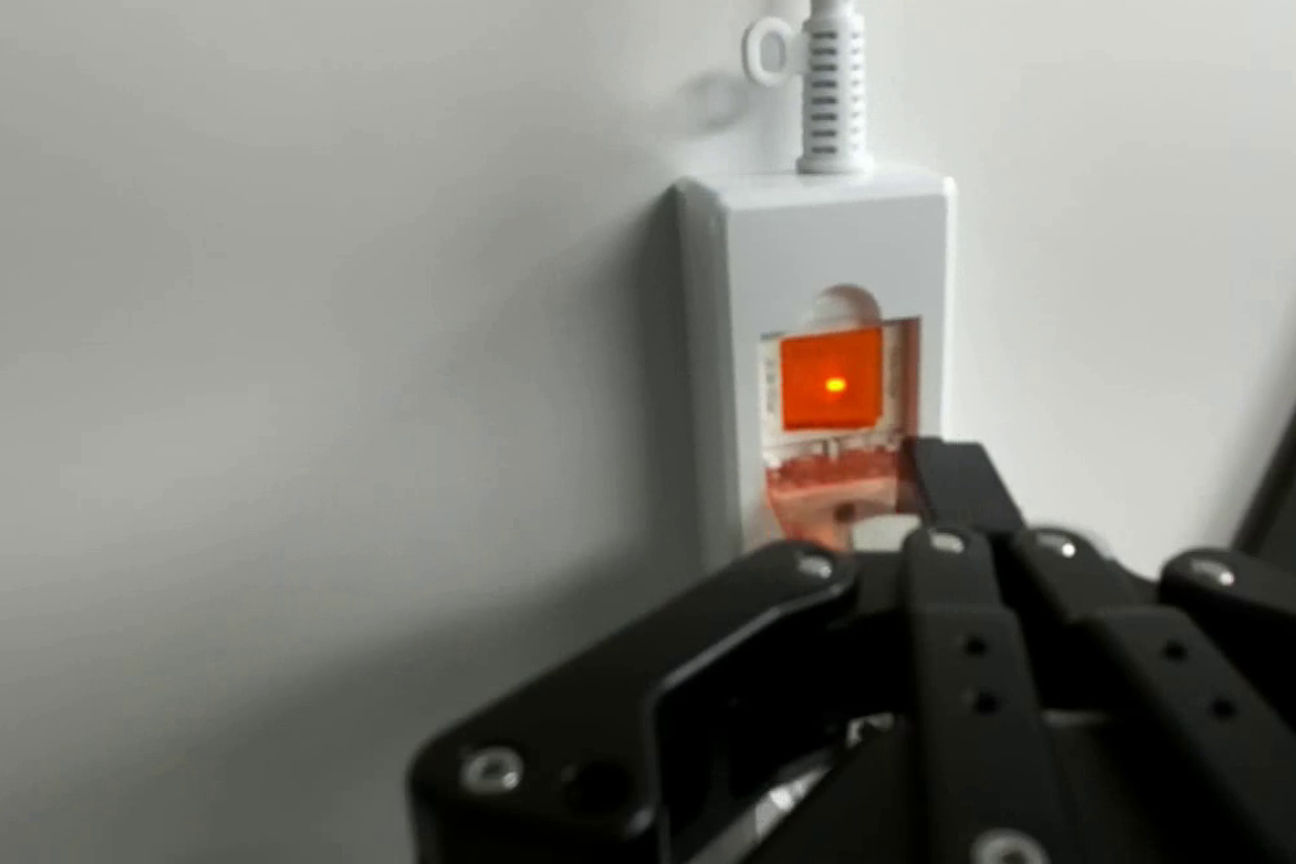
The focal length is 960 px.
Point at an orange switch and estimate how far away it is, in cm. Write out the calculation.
Position in the image: (830, 363)
Edge pixels: (780, 379), (881, 377)
Size in the image = sqrt((881 - 780)^2 + (379 - 377)^2) = 101 px
Real size ≈ 2.0 cm
Distance = focal length * real size / size in the image = 960 * 2.0 / 101 = 19.0 cm
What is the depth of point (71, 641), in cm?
20.3
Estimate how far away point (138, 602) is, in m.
0.20
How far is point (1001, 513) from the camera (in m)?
0.14
